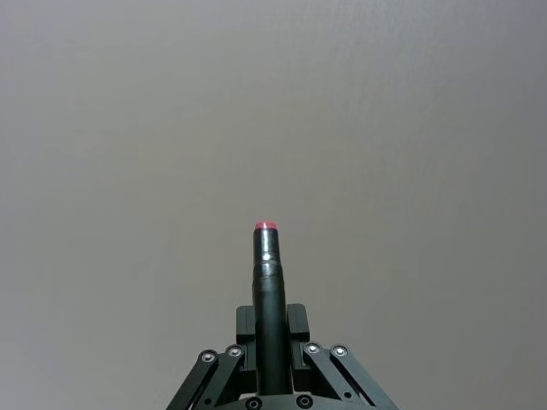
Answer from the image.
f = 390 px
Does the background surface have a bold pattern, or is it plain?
plain, with no bold pattern

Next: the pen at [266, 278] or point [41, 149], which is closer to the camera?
pen at [266, 278]

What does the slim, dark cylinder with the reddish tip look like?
a pen or marker

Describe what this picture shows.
A black robot gripper holds a dark, pen-like object with a pinkish-red end in front of a greyish surface.

